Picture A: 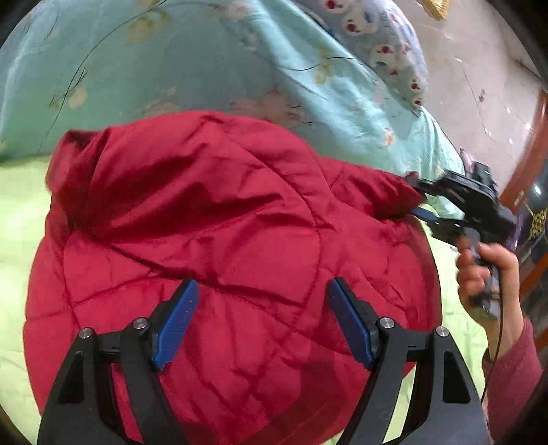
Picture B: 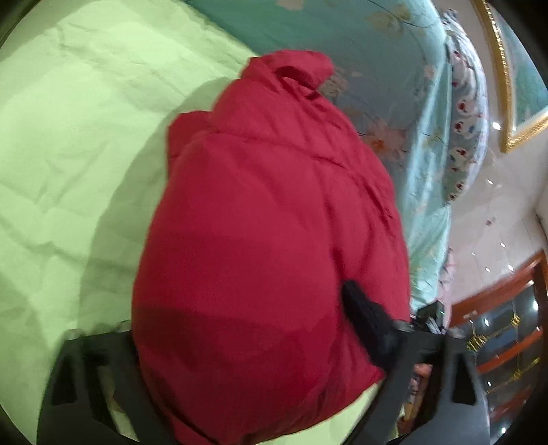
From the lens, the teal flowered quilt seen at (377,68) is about 0.213 m away.
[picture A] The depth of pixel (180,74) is 0.201 m.
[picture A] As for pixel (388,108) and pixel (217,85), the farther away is pixel (388,108).
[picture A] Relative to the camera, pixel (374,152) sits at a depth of 0.411 m.
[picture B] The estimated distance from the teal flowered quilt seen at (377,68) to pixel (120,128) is 0.325 m.
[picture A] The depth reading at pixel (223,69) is 0.214 m.
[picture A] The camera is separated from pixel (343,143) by 0.356 m.
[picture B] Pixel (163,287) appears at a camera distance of 0.066 m.
